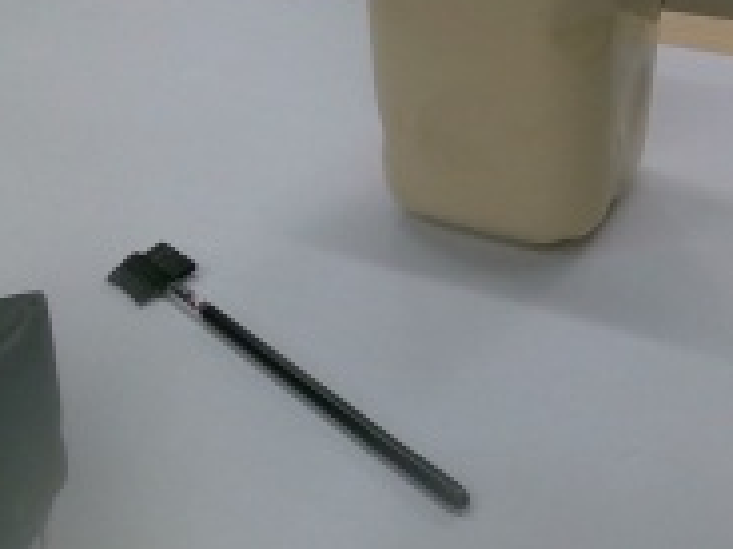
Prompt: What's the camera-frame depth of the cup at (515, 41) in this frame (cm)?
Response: around 25.6 cm

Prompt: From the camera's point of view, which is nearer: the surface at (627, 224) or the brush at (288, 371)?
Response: the brush at (288, 371)

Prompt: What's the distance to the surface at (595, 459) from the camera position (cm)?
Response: around 22.7 cm

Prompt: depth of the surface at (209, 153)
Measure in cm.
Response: around 38.6 cm

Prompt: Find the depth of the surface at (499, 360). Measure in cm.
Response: around 26.2 cm

